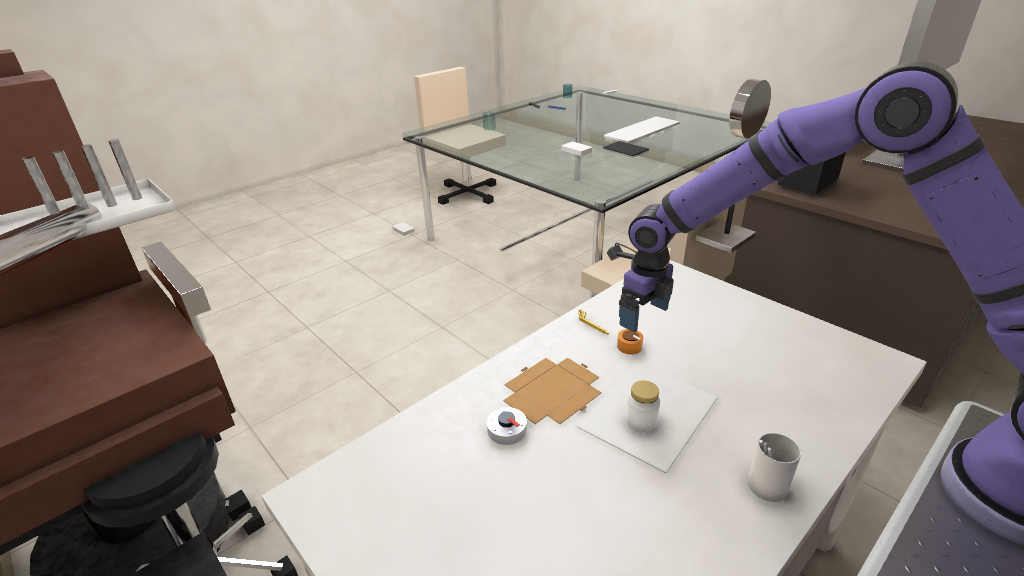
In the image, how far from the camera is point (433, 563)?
1.022 metres

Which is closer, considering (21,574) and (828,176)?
(21,574)

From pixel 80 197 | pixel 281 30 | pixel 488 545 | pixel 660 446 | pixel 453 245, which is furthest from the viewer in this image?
pixel 281 30

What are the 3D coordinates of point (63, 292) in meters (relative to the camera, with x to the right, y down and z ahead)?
(-1.369, 0.014, 1.736)

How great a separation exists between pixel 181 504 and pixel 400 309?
1.727 m

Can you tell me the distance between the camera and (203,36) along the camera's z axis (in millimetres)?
4055

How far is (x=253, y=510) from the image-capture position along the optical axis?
1.966 metres

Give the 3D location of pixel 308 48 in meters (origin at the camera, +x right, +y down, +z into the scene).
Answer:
(-1.640, -1.930, 4.581)

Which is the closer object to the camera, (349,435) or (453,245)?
(349,435)

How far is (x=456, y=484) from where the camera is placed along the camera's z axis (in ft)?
3.831

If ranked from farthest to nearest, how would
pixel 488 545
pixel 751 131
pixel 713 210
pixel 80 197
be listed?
1. pixel 751 131
2. pixel 80 197
3. pixel 488 545
4. pixel 713 210

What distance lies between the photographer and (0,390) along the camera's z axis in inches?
56.28

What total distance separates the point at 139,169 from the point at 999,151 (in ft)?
17.056

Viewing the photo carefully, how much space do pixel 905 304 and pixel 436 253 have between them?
97.30 inches

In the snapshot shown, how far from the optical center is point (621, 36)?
15.632ft

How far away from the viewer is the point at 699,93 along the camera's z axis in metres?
4.449

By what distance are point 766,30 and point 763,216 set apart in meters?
2.152

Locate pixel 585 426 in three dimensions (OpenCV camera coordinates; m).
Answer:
(0.167, 0.314, 1.288)

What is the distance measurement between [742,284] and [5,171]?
2.729 meters

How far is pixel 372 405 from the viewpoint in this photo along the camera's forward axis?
2.461 meters

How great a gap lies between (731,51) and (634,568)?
4.086 m

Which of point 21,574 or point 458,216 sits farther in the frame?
point 458,216

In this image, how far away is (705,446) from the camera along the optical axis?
1233 mm
